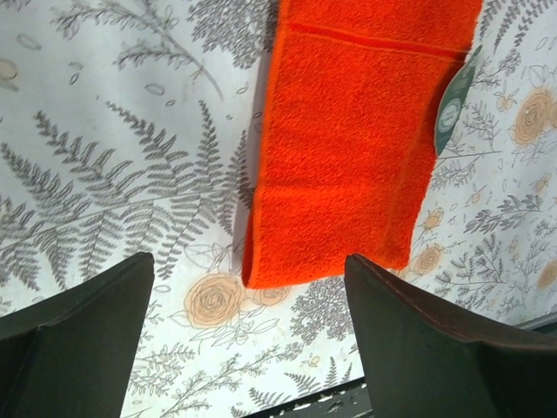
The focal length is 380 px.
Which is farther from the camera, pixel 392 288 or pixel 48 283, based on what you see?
pixel 48 283

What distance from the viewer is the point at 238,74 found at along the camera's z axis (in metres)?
0.187

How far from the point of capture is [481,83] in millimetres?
274

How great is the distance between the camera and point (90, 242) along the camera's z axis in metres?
0.182

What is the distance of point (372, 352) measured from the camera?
118 millimetres

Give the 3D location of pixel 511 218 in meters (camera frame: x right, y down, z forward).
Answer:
(0.217, 0.009, 0.362)

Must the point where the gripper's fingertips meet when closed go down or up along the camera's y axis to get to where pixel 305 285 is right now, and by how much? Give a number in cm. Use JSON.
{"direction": "down", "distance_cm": 3.3}

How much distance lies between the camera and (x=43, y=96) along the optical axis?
0.150 m

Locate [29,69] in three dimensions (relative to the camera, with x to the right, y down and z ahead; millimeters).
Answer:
(-101, -57, 144)

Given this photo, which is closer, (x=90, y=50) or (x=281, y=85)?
(x=90, y=50)

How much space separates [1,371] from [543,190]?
0.433 metres

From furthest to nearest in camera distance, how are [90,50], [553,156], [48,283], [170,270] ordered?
[553,156] → [170,270] → [48,283] → [90,50]

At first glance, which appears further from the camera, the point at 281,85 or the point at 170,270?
the point at 170,270

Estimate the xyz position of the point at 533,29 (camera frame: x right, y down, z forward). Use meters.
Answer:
(0.182, -0.128, 0.278)

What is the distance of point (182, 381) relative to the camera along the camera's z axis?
244 millimetres

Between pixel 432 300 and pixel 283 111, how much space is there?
12.3cm

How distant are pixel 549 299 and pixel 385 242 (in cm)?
34.8

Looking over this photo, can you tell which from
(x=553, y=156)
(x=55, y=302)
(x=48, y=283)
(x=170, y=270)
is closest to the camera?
(x=55, y=302)

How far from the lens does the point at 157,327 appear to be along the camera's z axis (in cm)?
21.9

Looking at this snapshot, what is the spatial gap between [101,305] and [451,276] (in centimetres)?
32.8

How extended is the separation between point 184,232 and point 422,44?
0.164m

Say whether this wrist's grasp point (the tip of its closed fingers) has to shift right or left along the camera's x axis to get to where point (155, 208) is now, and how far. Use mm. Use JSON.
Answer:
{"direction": "left", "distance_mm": 52}

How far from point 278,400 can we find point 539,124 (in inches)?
12.35

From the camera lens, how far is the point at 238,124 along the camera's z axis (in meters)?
0.197

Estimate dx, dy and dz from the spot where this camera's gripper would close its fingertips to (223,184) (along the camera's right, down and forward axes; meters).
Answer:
(-0.019, -0.035, 0.057)

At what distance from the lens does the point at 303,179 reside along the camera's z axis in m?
0.207

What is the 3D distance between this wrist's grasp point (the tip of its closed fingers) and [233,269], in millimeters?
85
